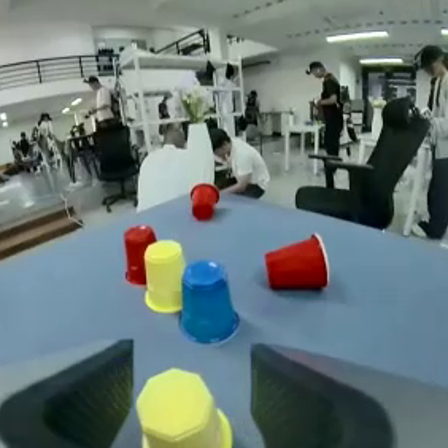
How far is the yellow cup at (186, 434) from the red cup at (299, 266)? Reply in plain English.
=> Around 24.2 centimetres.
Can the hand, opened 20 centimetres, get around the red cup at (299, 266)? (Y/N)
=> Y
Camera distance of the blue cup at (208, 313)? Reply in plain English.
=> Approximately 24.6 centimetres.
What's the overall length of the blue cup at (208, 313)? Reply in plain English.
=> 9.2 centimetres or so.
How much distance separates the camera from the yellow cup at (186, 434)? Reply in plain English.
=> About 11.3 centimetres.
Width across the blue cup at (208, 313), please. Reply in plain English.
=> Something like 5.1 centimetres.
